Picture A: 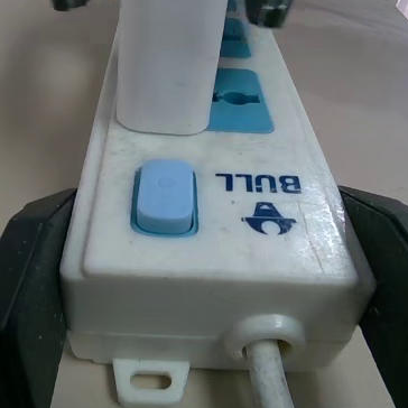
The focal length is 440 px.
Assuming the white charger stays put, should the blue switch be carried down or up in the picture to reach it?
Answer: up
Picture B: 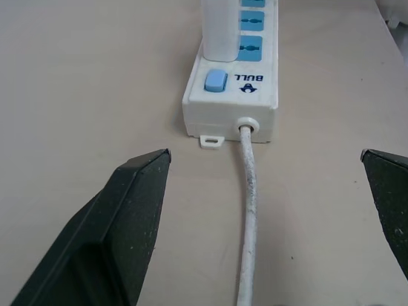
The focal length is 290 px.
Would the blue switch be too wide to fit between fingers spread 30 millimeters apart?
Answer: no
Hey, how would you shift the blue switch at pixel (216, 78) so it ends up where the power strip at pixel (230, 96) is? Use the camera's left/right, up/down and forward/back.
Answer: 8 millimeters right, 12 millimeters down and 5 millimeters back
